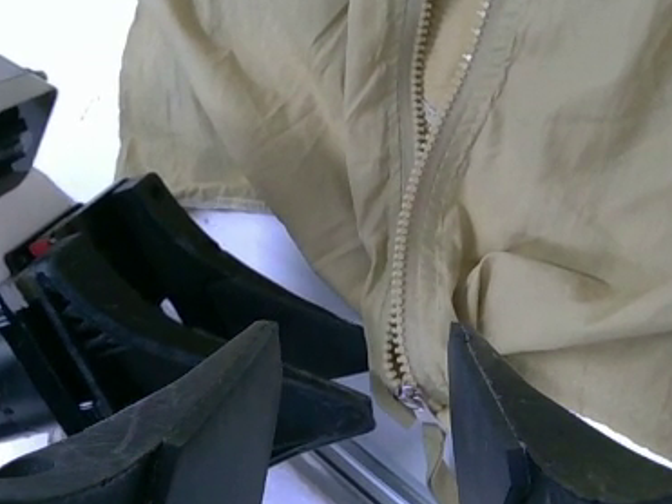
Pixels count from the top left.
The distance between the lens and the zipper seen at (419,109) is 11.4 inches.
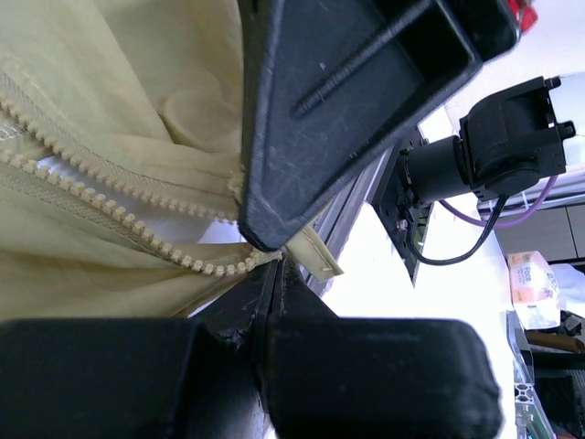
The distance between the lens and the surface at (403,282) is 13.8 inches.
